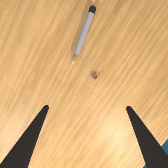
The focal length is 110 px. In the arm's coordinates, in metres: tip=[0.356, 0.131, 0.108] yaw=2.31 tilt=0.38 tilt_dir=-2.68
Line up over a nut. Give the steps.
Nut: pixel (95, 78)
Spot straight below the gripper: (81, 82)
Gap right in the image ~ 0.035 m
Gap up in the image ~ 0.010 m
Image right, in the arm's axes = (cos(yaw), sin(yaw)) = (cos(2.31), sin(2.31)) = (-0.674, 0.739)
Image up, in the arm's axes = (-sin(yaw), cos(yaw)) = (-0.739, -0.674)
Move = gap right * image right + gap up * image up = 0.035 * (-0.674, 0.739) + 0.010 * (-0.739, -0.674) = (-0.031, 0.019) m
New position = tip + move = (0.356, 0.131) + (-0.031, 0.019) = (0.325, 0.150) m
Distance to move = sqrt((-0.031)**2 + 0.019**2) = 0.036 m
Lined up already (within 0.02 m)? 0.036 >= 0.02, so no
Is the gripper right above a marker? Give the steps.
Marker: pixel (84, 32)
Spot straight below the gripper: (81, 82)
Gap right in the image ~ 0.006 m
Gap up in the image ~ 0.109 m
Image right, in the arm's axes = (cos(yaw), sin(yaw)) = (cos(2.31), sin(2.31)) = (-0.674, 0.739)
Image up, in the arm's axes = (-sin(yaw), cos(yaw)) = (-0.739, -0.674)
Move = gap right * image right + gap up * image up = 0.006 * (-0.674, 0.739) + 0.109 * (-0.739, -0.674) = (-0.085, -0.069) m
New position = tip + move = (0.356, 0.131) + (-0.085, -0.069) = (0.271, 0.062) m
Distance to move = sqrt((-0.085)**2 + (-0.069)**2) = 0.109 m
Lined up (within 0.02 m)? 0.109 >= 0.02, so no
